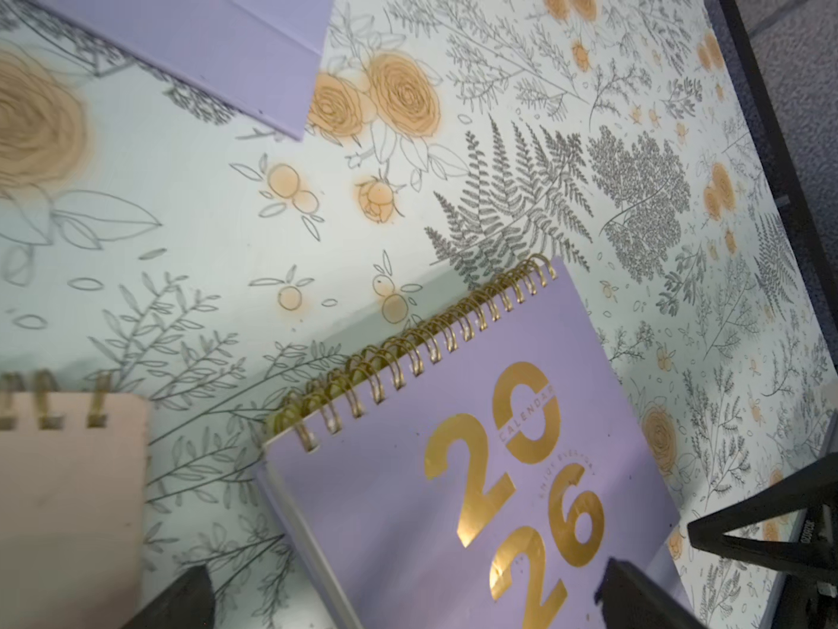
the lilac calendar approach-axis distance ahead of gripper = 0.03 meters
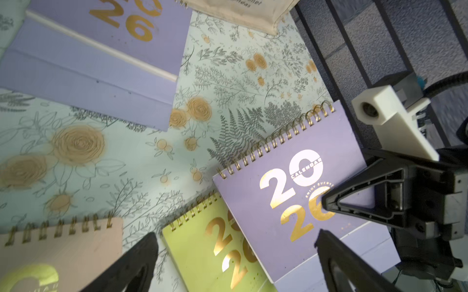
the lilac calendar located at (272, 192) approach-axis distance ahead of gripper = 0.07 meters
